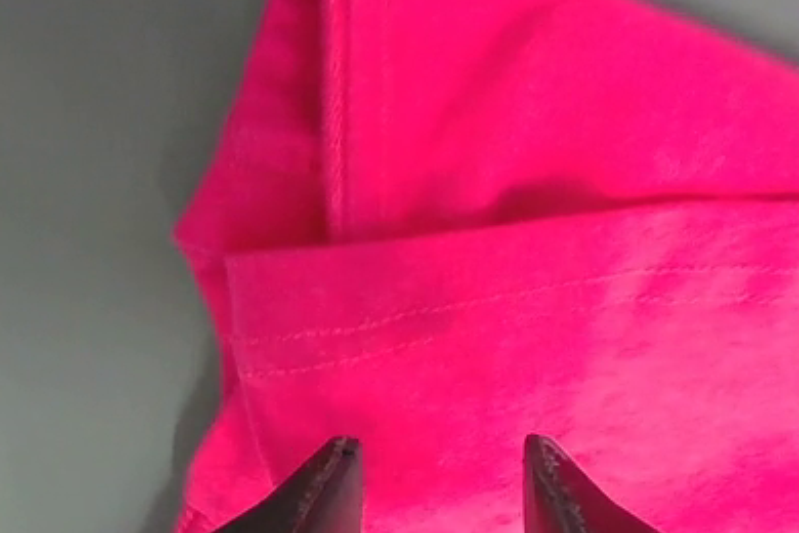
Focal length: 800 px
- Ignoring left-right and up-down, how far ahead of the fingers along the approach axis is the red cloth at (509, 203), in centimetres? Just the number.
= 3.2
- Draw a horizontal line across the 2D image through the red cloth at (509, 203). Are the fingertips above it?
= no
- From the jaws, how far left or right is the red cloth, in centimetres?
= right 1.2
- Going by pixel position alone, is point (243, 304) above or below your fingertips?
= above
